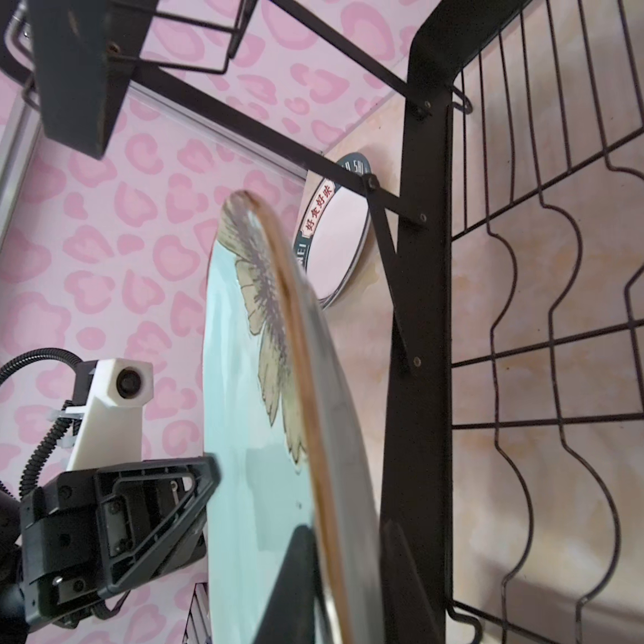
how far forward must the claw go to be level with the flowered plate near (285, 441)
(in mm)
55 millimeters
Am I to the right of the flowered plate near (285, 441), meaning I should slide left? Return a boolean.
True
